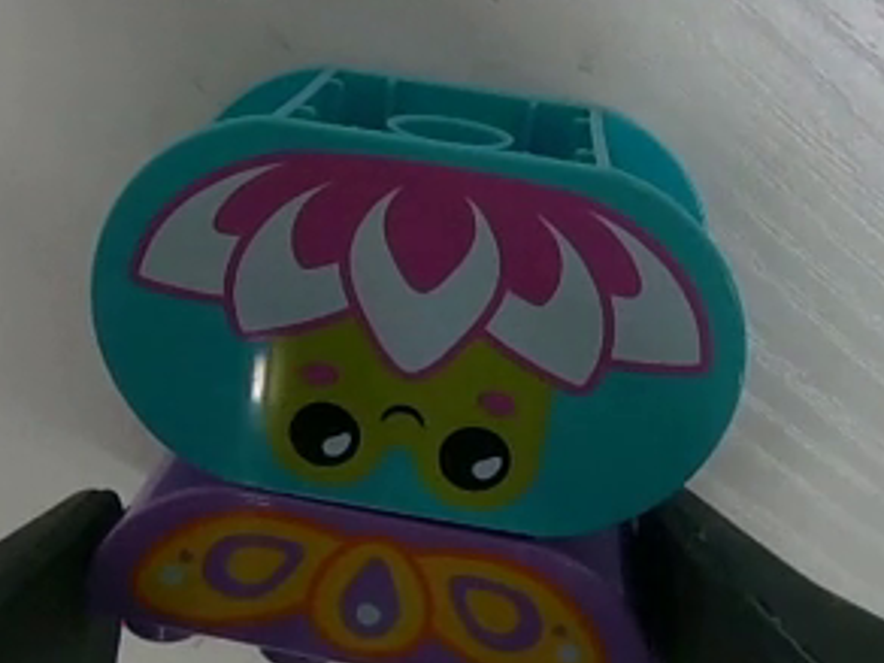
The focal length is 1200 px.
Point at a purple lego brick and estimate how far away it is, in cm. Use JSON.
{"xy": [449, 606], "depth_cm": 12.4}
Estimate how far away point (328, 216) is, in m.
0.11
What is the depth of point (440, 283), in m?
0.11
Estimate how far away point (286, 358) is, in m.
0.12
